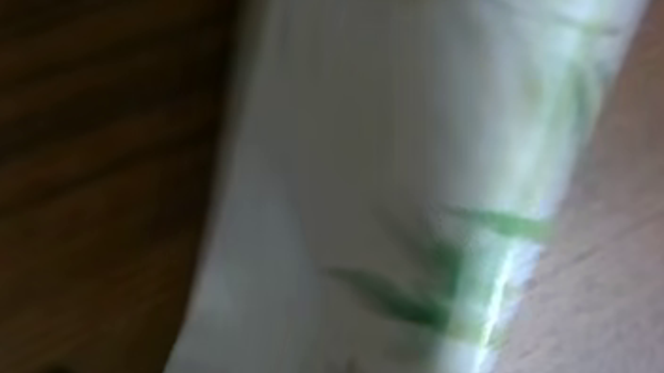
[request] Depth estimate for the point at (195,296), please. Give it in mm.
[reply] Approx. 124 millimetres.
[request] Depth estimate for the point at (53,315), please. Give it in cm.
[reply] Approx. 11.2 centimetres.
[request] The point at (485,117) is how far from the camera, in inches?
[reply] Approx. 5.4 inches.
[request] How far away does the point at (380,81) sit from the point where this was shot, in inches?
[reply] Approx. 4.9 inches.
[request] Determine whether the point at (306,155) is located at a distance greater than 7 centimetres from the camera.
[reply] Yep.
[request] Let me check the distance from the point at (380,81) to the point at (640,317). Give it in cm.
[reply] Approx. 11.7 centimetres.
